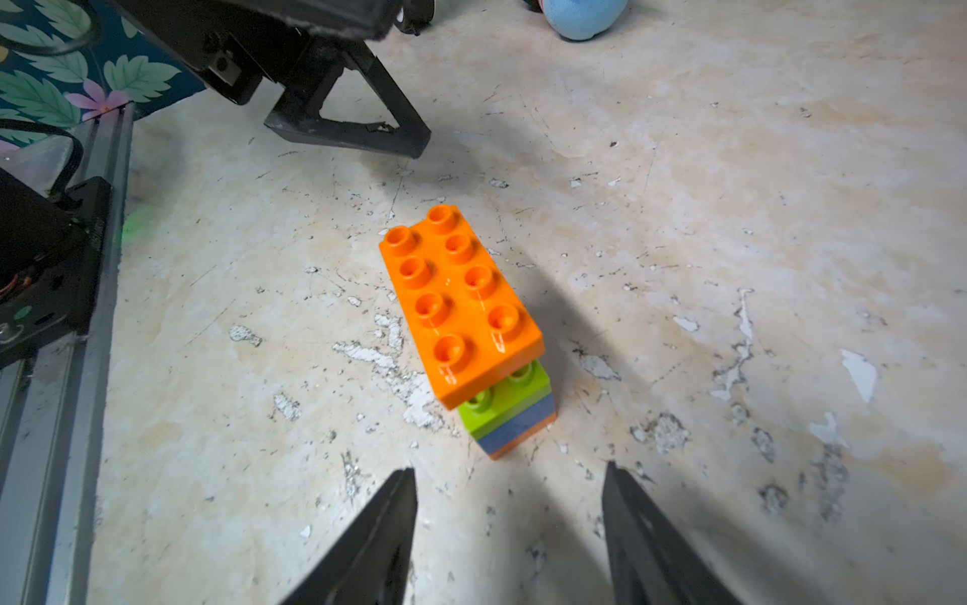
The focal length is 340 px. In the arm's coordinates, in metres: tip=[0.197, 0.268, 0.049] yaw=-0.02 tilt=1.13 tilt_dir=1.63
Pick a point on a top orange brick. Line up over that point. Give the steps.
Top orange brick: pixel (478, 339)
Going straight down, the gripper lands at: (515, 511)
Gap right in the image ≈ -0.002 m
Gap up in the image ≈ 0.029 m
Image right, in the arm's axes = (cos(yaw), sin(yaw)) = (cos(-0.02), sin(-0.02)) = (1.000, -0.020)
Image up, in the arm's axes = (-sin(yaw), cos(yaw)) = (0.020, 1.000)
Move = gap right × image right + gap up × image up = -0.002 × (1.000, -0.020) + 0.029 × (0.020, 1.000) = (-0.001, 0.029) m
New position = tip + move = (0.197, 0.268) + (-0.001, 0.029) = (0.196, 0.297) m
Length of the move = √((-0.001)² + 0.029²) = 0.029 m
Already lined up (within 0.02 m)? 0.029 ≥ 0.02, so no
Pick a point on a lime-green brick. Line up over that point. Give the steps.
Lime-green brick: pixel (522, 389)
Going straight down, the gripper lands at: (515, 511)
Gap right in the image ≈ 0.007 m
Gap up in the image ≈ 0.027 m
Image right, in the arm's axes = (cos(yaw), sin(yaw)) = (cos(-0.02), sin(-0.02)) = (1.000, -0.020)
Image up, in the arm's axes = (-sin(yaw), cos(yaw)) = (0.020, 1.000)
Move = gap right × image right + gap up × image up = 0.007 × (1.000, -0.020) + 0.027 × (0.020, 1.000) = (0.008, 0.027) m
New position = tip + move = (0.197, 0.268) + (0.008, 0.027) = (0.205, 0.295) m
Length of the move = √(0.008² + 0.027²) = 0.028 m
Already lined up (within 0.02 m)? 0.028 ≥ 0.02, so no
